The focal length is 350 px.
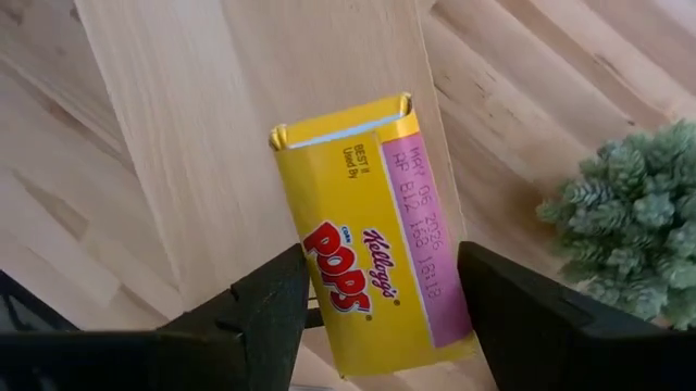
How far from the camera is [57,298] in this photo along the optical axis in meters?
0.438

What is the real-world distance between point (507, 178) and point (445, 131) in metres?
0.077

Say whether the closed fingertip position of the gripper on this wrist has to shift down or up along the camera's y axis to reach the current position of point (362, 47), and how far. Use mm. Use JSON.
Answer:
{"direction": "up", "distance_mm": 103}

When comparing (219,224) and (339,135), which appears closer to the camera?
(339,135)

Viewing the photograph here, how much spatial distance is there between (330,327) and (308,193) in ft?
0.121

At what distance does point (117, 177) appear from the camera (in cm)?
39.6

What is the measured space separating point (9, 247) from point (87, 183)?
145mm

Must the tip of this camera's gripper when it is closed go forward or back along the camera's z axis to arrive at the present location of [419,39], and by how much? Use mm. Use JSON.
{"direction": "forward", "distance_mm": 85}

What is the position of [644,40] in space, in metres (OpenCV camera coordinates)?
(0.255, -0.138, 0.309)

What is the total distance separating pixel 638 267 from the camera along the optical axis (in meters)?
0.228

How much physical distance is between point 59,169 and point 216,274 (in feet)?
1.012

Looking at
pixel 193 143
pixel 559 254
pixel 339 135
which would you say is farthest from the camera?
pixel 559 254

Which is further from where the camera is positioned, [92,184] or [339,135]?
[92,184]

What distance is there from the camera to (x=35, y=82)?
1.262 feet

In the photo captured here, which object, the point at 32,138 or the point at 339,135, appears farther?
the point at 32,138

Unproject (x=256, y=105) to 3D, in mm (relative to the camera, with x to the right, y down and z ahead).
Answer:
(-59, -55, 212)

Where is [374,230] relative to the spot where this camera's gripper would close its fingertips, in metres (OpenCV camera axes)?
(-0.006, -0.010, -0.024)

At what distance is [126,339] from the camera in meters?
0.035

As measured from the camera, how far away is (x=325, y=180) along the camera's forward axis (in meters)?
0.084

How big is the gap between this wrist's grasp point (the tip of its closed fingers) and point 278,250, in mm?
135

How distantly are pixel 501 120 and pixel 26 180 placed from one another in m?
0.535

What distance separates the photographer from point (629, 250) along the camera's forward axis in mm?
229

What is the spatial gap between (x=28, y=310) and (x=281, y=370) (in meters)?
0.552

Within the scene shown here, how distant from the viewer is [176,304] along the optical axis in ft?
1.373

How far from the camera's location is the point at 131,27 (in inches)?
8.41

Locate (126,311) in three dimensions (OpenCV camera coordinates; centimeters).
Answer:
(-28.0, 14.1, 42.9)

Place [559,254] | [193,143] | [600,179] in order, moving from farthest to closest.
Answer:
[559,254]
[600,179]
[193,143]
